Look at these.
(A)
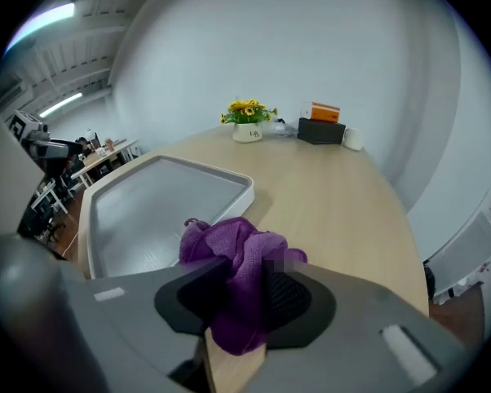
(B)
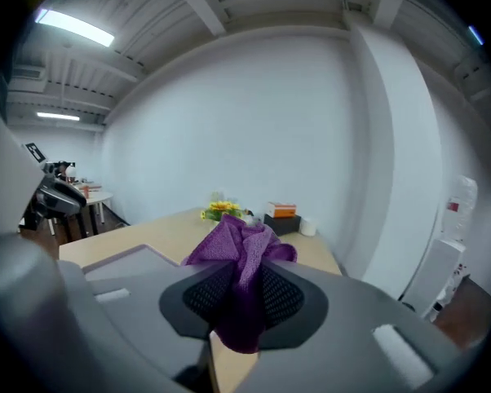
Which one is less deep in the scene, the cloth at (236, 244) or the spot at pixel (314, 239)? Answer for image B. the cloth at (236, 244)
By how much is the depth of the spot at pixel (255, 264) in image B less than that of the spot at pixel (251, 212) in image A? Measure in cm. 10 centimeters
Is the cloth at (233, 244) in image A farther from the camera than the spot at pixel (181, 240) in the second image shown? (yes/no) no
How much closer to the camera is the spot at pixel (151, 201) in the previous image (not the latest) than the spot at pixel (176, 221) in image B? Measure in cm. 49 centimeters
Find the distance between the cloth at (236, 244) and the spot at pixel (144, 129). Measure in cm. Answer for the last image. 204 centimeters
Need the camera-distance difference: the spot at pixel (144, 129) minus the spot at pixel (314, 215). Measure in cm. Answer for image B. 49 centimeters
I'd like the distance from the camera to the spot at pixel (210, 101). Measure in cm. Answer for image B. 94 centimeters
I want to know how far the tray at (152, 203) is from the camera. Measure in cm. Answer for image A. 20 centimeters
